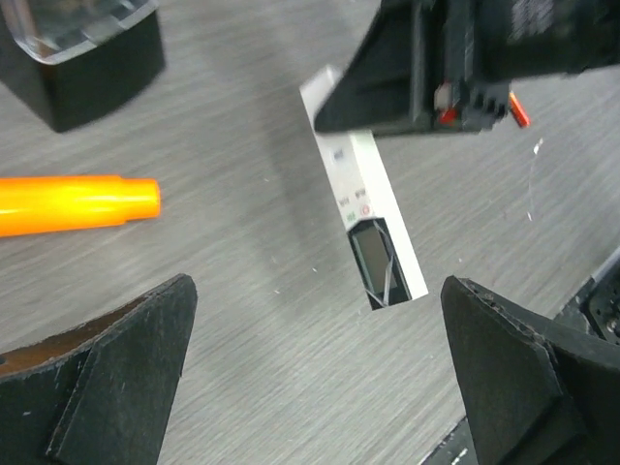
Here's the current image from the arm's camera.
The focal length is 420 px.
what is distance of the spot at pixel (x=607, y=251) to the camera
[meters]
Depth: 0.463 meters.
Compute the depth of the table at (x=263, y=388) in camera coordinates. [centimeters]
About 29.1 centimeters from the camera.
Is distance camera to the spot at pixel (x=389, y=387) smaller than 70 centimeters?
yes
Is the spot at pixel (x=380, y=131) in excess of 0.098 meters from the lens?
yes
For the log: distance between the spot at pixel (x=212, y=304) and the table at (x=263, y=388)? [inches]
approx 2.7 inches
